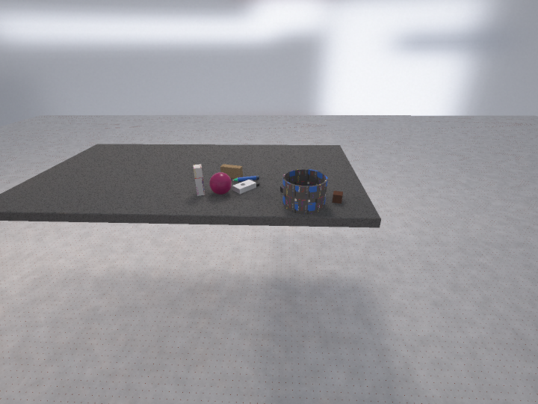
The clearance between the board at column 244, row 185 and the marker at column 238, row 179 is 2.2 centimeters.
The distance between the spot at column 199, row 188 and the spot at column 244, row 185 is 13.7 centimeters.
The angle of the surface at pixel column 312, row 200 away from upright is 1°.
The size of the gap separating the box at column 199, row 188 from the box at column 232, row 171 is 11.3 centimeters.
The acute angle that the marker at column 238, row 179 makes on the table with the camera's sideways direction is 13°.
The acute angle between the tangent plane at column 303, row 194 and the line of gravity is 1°.
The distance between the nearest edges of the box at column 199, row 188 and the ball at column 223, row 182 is 1.7 centimeters.
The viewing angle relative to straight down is 62°.
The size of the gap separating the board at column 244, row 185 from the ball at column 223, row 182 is 0.8 centimeters.
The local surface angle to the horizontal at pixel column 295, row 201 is 89°.
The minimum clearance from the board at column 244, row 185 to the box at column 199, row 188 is 8.6 centimeters.
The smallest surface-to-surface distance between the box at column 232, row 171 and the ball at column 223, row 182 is 7.9 centimeters.
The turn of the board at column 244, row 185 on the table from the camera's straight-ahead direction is 47°.
